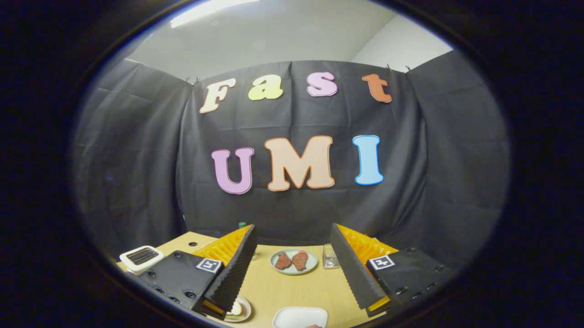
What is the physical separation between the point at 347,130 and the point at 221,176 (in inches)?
30.01

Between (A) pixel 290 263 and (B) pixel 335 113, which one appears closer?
(A) pixel 290 263

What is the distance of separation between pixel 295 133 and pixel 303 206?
0.44 m

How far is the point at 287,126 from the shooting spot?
0.77m

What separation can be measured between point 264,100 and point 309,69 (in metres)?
0.39

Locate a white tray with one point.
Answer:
[300,317]

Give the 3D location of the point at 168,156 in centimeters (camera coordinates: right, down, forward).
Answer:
(-87.8, -10.5, 74.4)

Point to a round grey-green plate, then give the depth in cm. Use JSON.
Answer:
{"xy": [279, 267], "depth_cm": 47.4}

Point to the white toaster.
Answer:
[142,256]

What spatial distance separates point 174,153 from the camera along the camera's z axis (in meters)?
0.80

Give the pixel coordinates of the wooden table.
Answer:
[296,287]

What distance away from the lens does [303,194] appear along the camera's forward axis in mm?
761

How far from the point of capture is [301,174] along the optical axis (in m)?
0.76

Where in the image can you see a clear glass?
[331,256]

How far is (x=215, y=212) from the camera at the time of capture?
80.3 centimetres

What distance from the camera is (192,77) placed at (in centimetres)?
90.9

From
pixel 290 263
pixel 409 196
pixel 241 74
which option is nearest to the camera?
pixel 290 263

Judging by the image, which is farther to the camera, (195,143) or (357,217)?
(195,143)

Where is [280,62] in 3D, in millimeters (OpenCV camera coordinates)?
(-109, -854, 770)

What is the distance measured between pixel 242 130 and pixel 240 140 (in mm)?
65

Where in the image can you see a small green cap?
(242, 224)

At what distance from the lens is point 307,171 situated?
76.2cm

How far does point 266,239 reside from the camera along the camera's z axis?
0.78 meters
